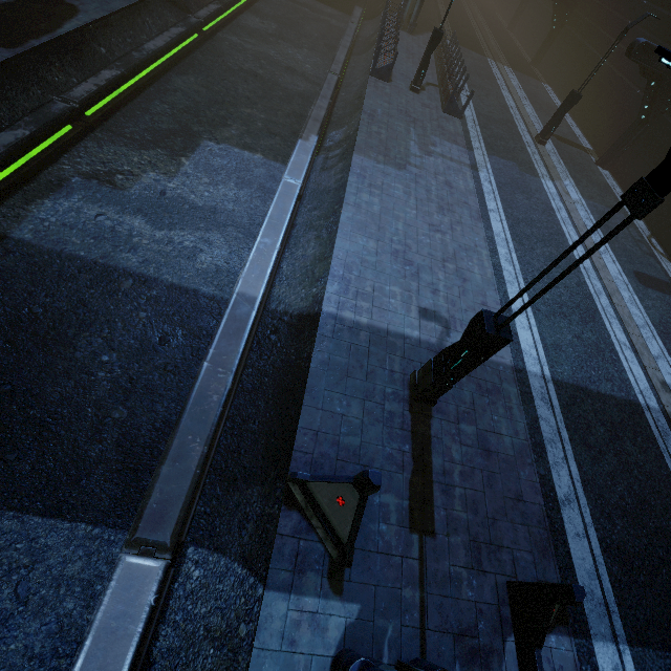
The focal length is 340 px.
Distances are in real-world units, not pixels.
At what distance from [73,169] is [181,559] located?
1022 centimetres

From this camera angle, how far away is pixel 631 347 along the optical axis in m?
10.3

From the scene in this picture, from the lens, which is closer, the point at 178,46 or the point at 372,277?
the point at 372,277

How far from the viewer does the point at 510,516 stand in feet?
20.2

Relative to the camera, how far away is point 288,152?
42.0 feet

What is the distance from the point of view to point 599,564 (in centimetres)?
615

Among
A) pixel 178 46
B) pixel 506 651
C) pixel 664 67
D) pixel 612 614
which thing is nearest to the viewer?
pixel 506 651

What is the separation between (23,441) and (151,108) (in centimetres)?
1168

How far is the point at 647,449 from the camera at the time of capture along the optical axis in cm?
810

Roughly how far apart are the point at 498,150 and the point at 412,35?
14663mm

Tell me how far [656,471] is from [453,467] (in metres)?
5.45

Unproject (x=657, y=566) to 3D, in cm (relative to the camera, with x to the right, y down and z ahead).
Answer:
(622, 446, 647)

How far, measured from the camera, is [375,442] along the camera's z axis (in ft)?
20.4

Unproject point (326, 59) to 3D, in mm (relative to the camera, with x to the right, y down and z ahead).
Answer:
(-515, -15967, 19391)

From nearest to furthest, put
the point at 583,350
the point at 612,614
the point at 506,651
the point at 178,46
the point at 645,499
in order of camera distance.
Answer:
1. the point at 506,651
2. the point at 612,614
3. the point at 645,499
4. the point at 583,350
5. the point at 178,46

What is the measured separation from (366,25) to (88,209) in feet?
88.9

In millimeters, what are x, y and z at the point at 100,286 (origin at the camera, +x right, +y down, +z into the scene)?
(-5297, -1097, 7551)

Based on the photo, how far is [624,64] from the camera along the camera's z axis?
20.2 meters

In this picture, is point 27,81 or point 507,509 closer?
point 507,509

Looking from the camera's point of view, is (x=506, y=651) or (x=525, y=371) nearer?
(x=506, y=651)

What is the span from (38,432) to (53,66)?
38.6 ft

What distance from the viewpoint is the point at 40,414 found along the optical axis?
19.3ft

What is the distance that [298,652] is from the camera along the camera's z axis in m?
4.34
